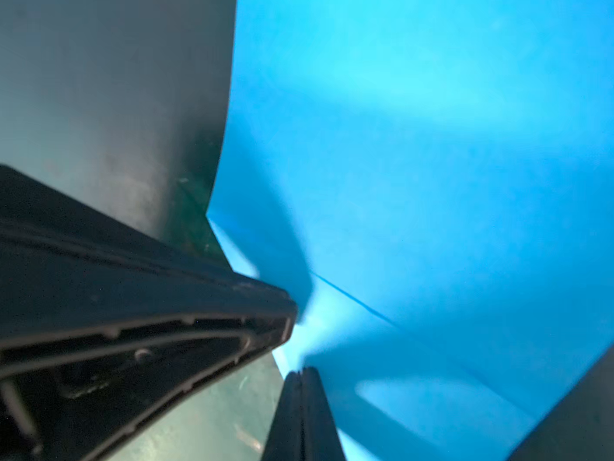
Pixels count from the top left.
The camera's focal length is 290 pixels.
Input: Is point [153, 231] farther from the camera than point [498, 419]?
(A) No
(B) Yes
Output: B
Input: please estimate depth for point [553, 116]
(A) 55 millimetres
(B) 109 millimetres
Output: A
Input: Camera-to-point [190, 207] range?
(A) 73 millimetres
(B) 103 millimetres
Output: B
Input: How far from the camera would you say point [368, 413] is?
(A) 45 millimetres
(B) 92 millimetres
Output: B
Input: Determine whether point [390, 41] is located at a distance greater than 30 millimetres from the camera.
(A) Yes
(B) No
Output: A
Input: How far back from the lens is point [187, 47]?
(A) 771 millimetres
(B) 371 millimetres
(C) 86 millimetres
(D) 178 millimetres
Output: C
Input: Between point [190, 207] and point [390, 41], what's the distance?
(A) 79 millimetres
(B) 115 millimetres
(C) 53 millimetres
(D) 170 millimetres
Output: A
